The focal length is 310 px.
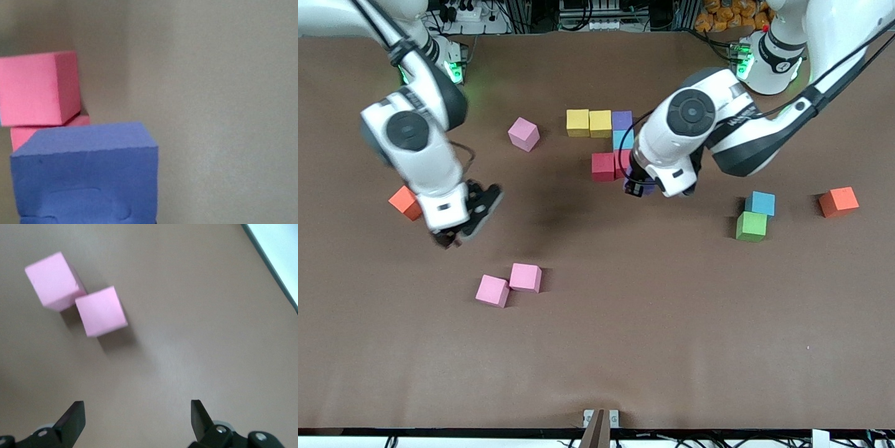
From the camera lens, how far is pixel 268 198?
317mm

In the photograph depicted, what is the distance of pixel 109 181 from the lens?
11.8 cm

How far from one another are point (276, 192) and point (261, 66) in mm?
126

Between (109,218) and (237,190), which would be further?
(237,190)

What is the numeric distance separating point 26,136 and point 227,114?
0.618 feet

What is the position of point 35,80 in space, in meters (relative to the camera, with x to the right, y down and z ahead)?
(-0.095, -0.026, 0.250)

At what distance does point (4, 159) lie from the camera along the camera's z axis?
0.332 meters

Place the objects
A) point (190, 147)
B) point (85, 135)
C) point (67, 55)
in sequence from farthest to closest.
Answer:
point (190, 147)
point (67, 55)
point (85, 135)

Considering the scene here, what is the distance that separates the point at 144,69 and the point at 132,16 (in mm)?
51

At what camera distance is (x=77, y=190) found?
0.117 meters

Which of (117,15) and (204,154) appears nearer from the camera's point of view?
(117,15)

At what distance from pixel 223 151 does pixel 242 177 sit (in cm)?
3.2

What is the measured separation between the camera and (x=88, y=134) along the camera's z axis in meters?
0.151

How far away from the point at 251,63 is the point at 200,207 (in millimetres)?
153

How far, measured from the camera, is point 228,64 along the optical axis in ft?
0.959

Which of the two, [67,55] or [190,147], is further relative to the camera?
[190,147]

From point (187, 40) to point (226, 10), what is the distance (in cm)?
4.2

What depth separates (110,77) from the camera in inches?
11.92

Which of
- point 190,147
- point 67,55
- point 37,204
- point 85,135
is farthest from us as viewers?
point 190,147

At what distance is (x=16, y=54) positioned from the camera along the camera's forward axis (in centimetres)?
30.5

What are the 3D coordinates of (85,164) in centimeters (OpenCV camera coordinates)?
(-2.5, 2.0, 11.5)

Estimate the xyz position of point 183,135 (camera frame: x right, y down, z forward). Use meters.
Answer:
(0.033, 0.024, 0.310)

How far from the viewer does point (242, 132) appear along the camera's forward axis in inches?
11.99
